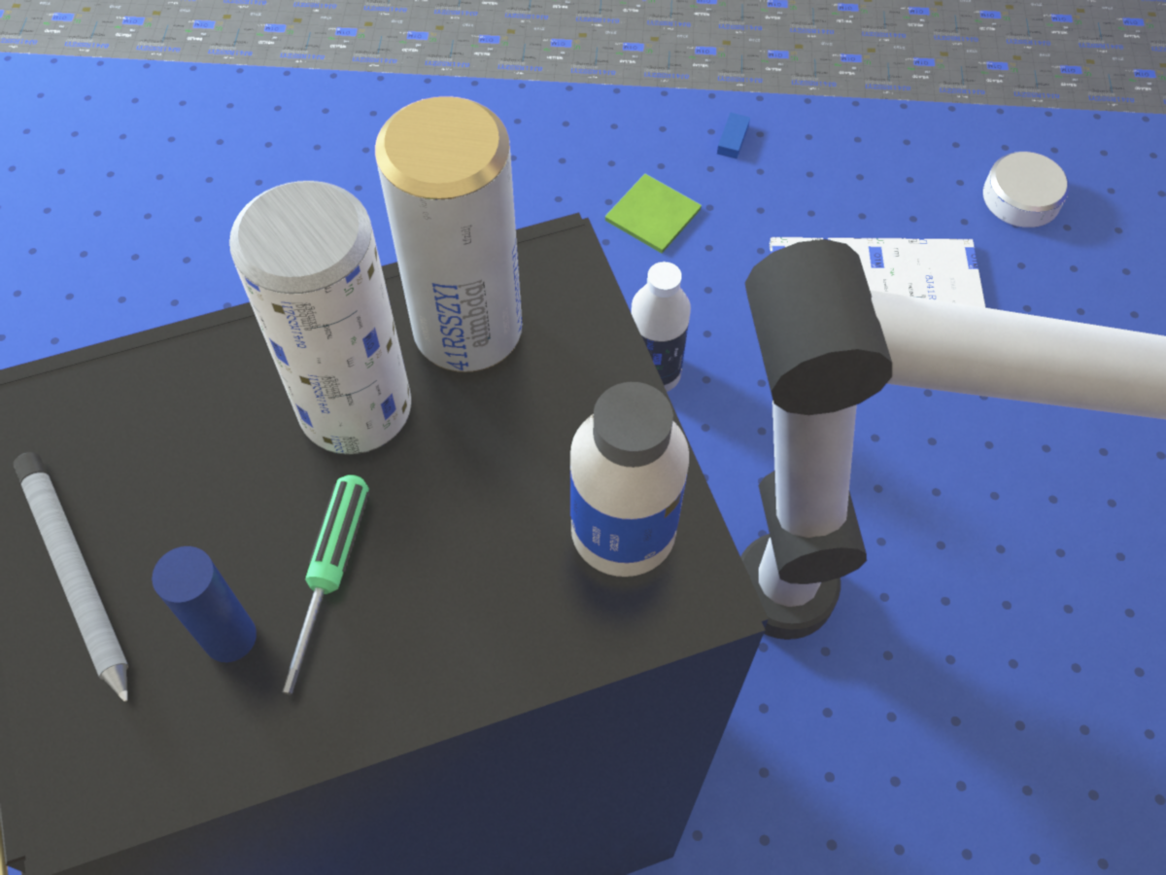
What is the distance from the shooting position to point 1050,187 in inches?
51.19

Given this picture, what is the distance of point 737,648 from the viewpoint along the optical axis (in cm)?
52.4

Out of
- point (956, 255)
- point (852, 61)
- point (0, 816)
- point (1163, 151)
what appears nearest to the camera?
point (0, 816)

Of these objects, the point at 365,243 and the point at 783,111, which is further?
the point at 783,111

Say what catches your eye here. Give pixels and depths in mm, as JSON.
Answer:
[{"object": "can", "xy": [454, 229], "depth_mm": 479}]

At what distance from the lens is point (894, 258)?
1283mm

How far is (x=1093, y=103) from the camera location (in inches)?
95.30

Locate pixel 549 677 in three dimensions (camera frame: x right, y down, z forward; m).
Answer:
(-0.014, 0.101, 0.504)

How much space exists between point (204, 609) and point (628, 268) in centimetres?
88.8

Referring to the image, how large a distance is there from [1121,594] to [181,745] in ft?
2.980

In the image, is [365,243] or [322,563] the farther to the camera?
[322,563]

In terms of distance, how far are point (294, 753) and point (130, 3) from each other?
245.7 centimetres

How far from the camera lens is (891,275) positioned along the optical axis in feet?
4.172

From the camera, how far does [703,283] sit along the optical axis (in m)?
1.279

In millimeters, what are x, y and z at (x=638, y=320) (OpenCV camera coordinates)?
(52, -109, 1117)

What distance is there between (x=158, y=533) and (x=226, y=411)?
0.066 meters

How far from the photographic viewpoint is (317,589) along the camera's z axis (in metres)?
0.512

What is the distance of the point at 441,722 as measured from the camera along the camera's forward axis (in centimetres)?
49.4
